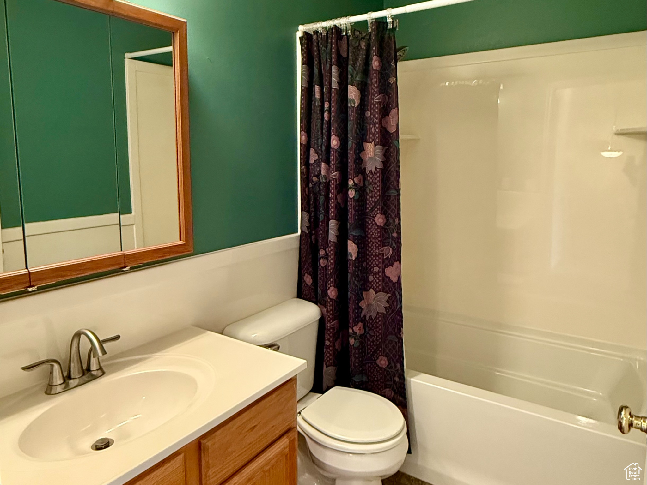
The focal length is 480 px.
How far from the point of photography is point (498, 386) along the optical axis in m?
2.60

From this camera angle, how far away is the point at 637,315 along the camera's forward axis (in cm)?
233

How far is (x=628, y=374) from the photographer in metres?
2.27

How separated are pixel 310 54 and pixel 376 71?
0.36m

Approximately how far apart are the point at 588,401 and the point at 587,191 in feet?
3.39

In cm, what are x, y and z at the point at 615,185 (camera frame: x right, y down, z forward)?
(138, -27, 228)

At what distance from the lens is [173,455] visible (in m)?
1.12

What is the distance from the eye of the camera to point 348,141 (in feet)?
6.54

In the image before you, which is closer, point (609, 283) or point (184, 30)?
point (184, 30)

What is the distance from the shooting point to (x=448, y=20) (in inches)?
101

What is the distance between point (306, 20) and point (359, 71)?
472mm

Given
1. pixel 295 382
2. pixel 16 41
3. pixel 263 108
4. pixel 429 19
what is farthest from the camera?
pixel 429 19

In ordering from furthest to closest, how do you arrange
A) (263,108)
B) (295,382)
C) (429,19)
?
(429,19), (263,108), (295,382)

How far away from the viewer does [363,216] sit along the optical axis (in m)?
2.04

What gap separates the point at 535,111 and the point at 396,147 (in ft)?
3.06

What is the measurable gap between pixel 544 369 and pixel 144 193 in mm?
2135

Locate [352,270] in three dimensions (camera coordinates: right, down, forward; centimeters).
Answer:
(13, 12, 205)

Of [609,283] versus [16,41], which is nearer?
[16,41]

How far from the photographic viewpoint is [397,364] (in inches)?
81.6

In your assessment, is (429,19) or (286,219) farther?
(429,19)

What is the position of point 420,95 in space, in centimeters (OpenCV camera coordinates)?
(55, -83, 271)

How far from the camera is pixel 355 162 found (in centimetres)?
199

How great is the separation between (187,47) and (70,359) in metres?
1.06
